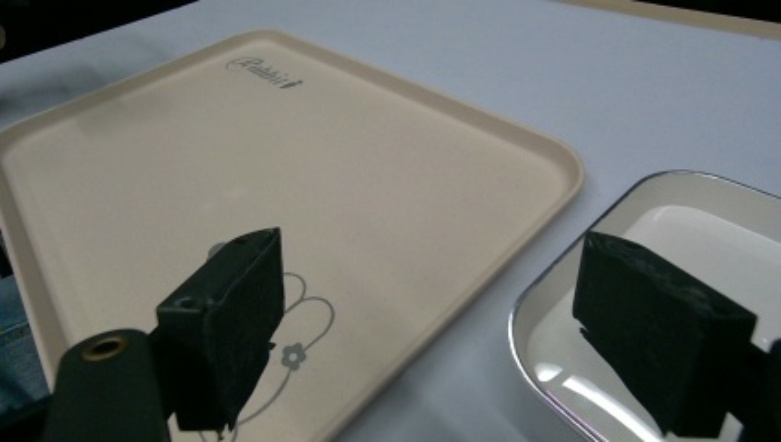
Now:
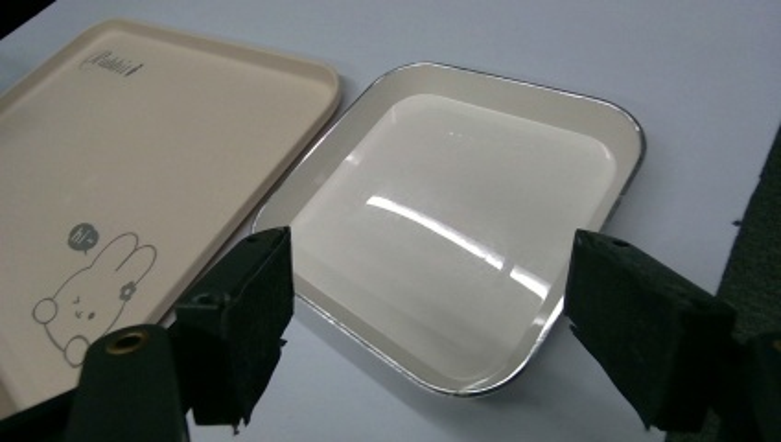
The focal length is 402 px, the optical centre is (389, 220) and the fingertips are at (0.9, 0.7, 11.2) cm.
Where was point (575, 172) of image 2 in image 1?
out of view
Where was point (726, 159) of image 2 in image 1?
out of view
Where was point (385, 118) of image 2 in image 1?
[638, 226]
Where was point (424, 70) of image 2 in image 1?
[698, 181]
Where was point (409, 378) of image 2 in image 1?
out of view
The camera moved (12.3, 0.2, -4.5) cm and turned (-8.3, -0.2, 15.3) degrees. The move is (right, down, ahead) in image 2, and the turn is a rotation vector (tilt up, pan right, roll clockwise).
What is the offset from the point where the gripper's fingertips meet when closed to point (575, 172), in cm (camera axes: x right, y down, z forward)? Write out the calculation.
Match in image 1: out of view, so can't triangulate
Estimated depth ~ 18.9 cm
Right of the camera = (x - centre x) * depth / focal length = (575 - 389) * 18.9 / 402 = 8.7 cm
Down from the camera = (y - centre y) * depth / focal length = (172 - 220) * 18.9 / 402 = -2.3 cm
From the fingertips = (right, down, depth) - fingertips = (8.7, -2.3, 18.9) - (0.9, 0.7, 11.2) = (7.8, -3.0, 7.7) cm
Between the fingers? no
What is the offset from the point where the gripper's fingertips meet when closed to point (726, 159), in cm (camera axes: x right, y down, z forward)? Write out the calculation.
Match in image 1: out of view, so can't triangulate
Estimated depth ~ 17.5 cm
Right of the camera = (x - centre x) * depth / focal length = (726 - 389) * 17.5 / 402 = 14.7 cm
Down from the camera = (y - centre y) * depth / focal length = (159 - 220) * 17.5 / 402 = -2.7 cm
From the fingertips = (right, down, depth) - fingertips = (14.7, -2.7, 17.5) - (0.9, 0.7, 11.2) = (13.8, -3.4, 6.3) cm
Between the fingers? no
